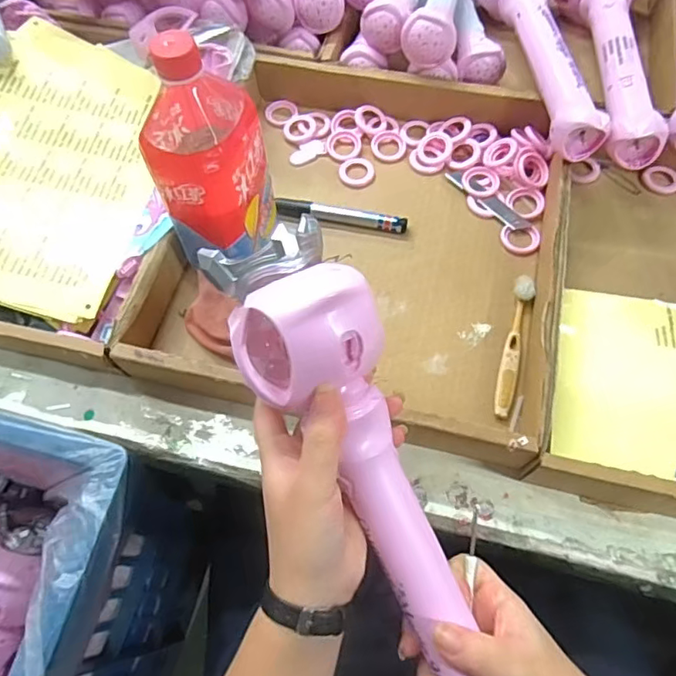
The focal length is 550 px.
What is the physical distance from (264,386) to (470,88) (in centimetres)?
42.3

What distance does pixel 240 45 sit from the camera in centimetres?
58.1

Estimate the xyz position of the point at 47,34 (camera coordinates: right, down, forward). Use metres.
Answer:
(-0.317, -0.331, 0.597)

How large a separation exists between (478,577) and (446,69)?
500mm

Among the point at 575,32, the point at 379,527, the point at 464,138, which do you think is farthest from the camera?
the point at 575,32

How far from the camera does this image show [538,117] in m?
0.557

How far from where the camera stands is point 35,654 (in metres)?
0.379

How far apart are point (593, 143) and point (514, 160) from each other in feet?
0.259

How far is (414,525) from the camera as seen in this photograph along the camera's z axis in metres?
0.324

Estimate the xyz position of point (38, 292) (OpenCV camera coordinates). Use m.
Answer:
(-0.259, -0.039, 0.474)

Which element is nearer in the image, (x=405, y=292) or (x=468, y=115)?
(x=405, y=292)

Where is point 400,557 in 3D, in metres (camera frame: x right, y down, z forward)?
(0.036, 0.129, 0.321)

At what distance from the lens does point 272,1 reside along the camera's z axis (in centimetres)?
57.8

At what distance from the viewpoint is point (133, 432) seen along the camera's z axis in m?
0.466

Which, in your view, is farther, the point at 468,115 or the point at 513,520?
the point at 468,115

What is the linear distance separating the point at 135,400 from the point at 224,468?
10.1 cm

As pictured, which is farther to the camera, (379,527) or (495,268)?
(495,268)

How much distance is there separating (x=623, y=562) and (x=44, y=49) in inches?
29.00

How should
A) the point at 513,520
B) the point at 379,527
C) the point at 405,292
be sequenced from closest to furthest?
the point at 379,527, the point at 513,520, the point at 405,292

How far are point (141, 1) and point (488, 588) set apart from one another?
27.95 inches

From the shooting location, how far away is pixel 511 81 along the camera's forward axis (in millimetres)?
626

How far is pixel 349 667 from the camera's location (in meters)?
0.443

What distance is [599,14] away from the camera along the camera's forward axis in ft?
1.913
